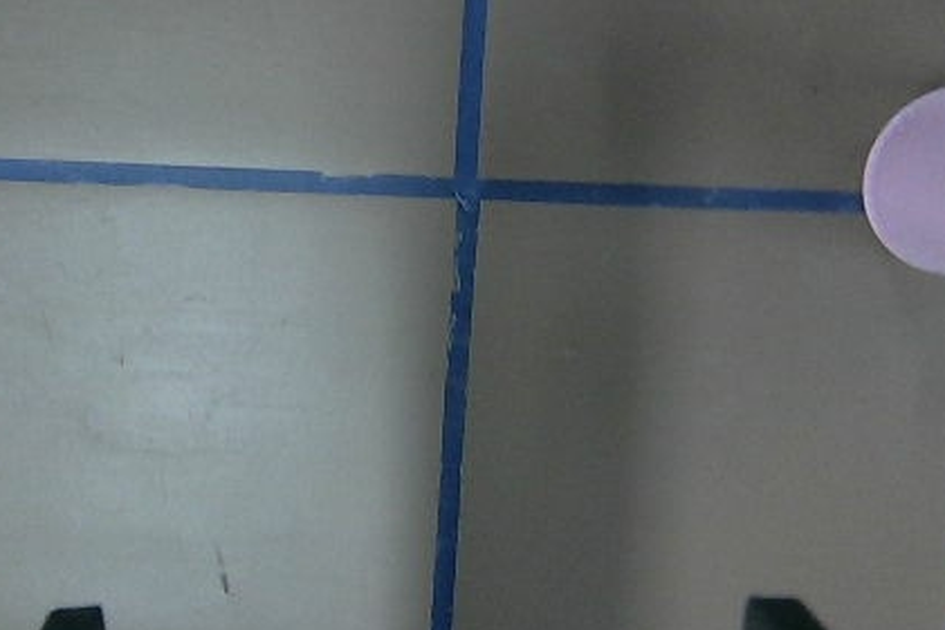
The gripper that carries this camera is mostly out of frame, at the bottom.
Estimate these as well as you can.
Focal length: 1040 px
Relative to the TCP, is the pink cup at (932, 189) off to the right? Yes
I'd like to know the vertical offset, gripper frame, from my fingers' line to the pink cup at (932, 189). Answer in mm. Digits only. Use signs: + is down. -54
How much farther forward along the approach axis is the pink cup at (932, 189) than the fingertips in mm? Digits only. 242
